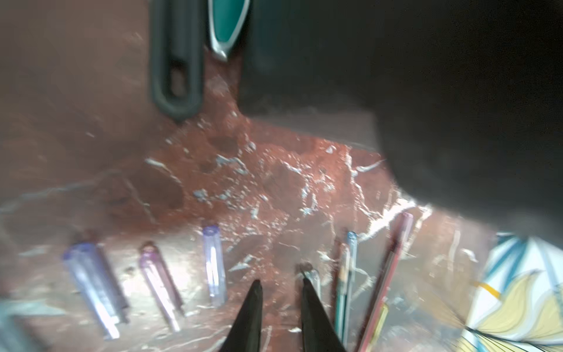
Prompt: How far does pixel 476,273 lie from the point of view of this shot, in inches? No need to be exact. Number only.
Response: 19

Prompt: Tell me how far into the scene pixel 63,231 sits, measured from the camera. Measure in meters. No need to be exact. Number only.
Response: 0.09

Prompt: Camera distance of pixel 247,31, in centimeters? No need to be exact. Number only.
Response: 10

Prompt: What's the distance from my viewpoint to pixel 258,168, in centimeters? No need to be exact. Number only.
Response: 13

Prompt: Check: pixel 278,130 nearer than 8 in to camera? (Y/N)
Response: Y

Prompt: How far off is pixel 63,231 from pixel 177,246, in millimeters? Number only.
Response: 48

